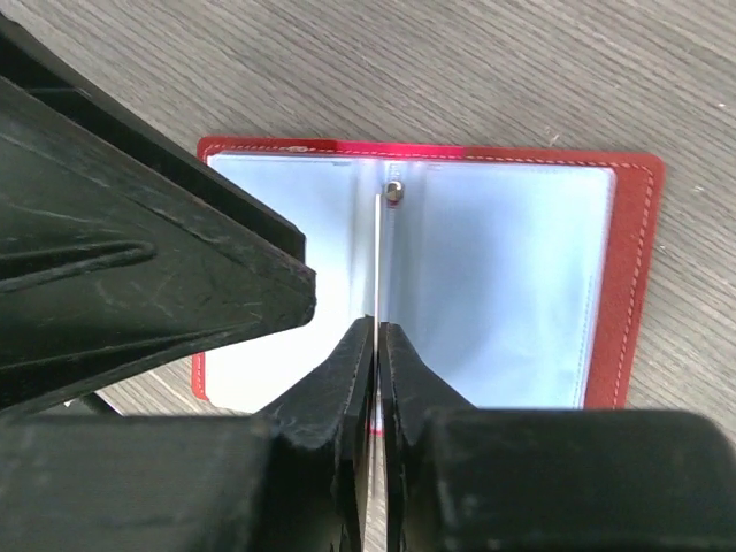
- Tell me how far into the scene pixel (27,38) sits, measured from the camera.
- The depth is 10 centimetres.
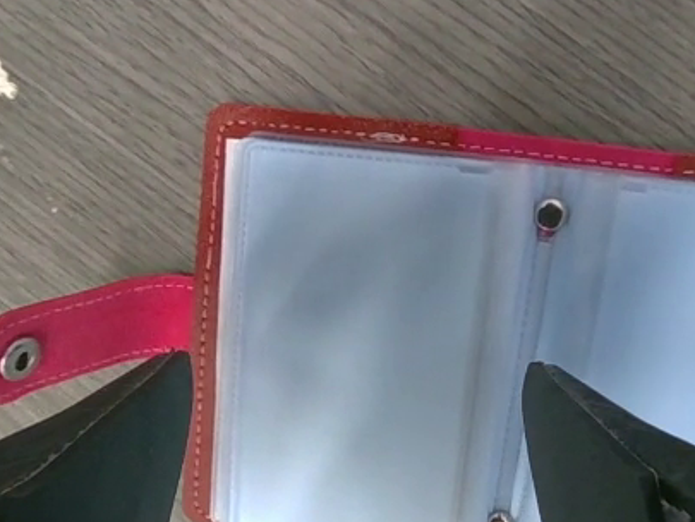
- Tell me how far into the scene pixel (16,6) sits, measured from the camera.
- The depth is 18 centimetres.
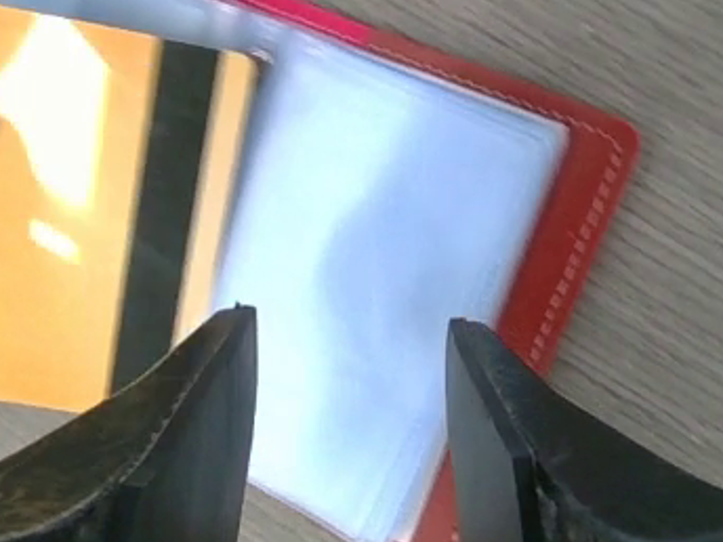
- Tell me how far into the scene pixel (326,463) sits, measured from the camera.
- The depth is 20 centimetres.
